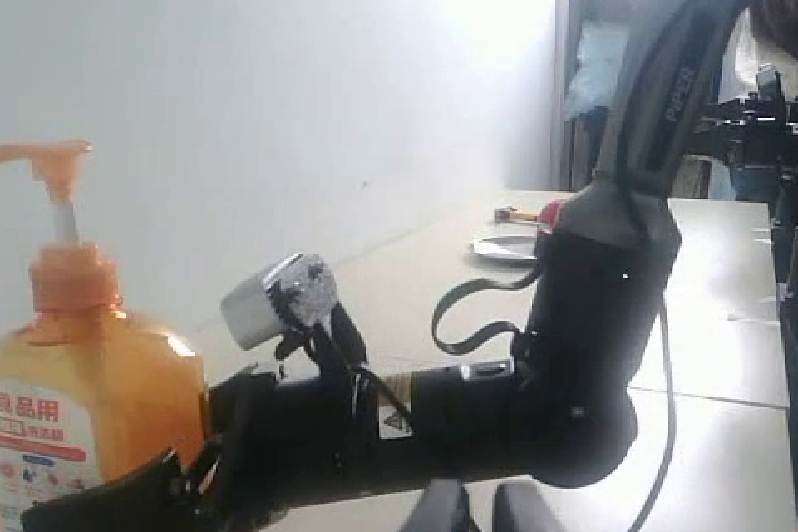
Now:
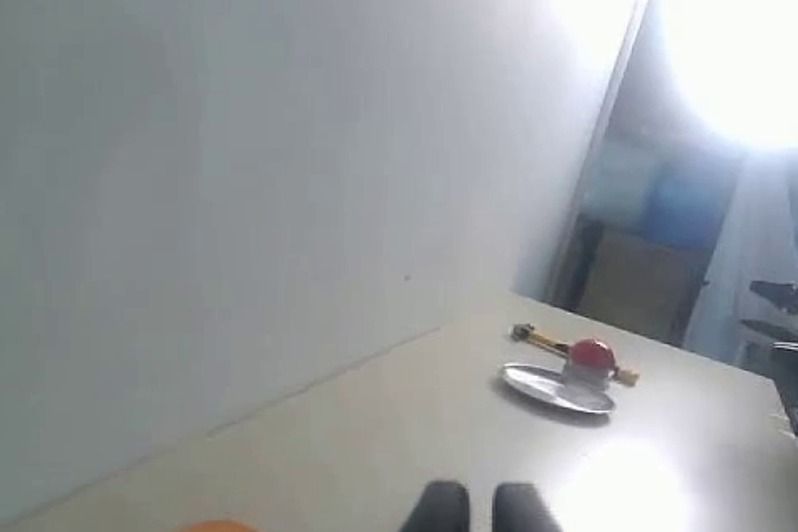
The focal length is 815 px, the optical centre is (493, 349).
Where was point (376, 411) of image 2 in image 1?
[348, 294]
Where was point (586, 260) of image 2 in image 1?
[596, 148]
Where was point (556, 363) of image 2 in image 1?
[532, 230]
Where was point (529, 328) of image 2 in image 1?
[510, 210]
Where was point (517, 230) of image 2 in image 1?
[486, 126]
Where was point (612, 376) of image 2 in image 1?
hidden
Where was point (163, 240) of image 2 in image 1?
[92, 169]
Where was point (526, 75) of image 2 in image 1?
out of view
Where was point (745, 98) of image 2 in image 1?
out of view
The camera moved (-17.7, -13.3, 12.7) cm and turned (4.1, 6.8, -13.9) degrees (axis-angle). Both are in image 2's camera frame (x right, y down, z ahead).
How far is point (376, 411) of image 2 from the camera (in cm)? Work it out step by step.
Match in image 1: (348, 294)
Lens distortion: small
Corrected for the turn = (348, 294) rotated by (-4.1, -6.8, 13.9) degrees = (258, 305)
Disparity in x = 258 - 376 = -118 px
Pixels from centre = 258 - 493 = -235 px
Depth = (focal length * move right - pixels from centre * move ahead) / disparity = (815 * (-17.7) - (-235) * 12.7) / (-118) = (-14425.5 - (-2984.5)) / (-118) = -11441 / (-118) = 97.0 cm
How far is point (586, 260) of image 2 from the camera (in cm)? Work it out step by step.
Match in image 1: (596, 148)
Lens distortion: small
Corrected for the turn = (596, 148) rotated by (-4.1, -6.8, 13.9) degrees = (536, 228)
Disparity in x = 536 - 586 = -50 px
Pixels from centre = 536 - 493 = 43 px
Depth = (focal length * move right - pixels from centre * move ahead) / disparity = (815 * (-17.7) - 43 * 12.7) / (-50) = (-14425.5 - 546.1) / (-50) = -14971.6 / (-50) = 299.4 cm
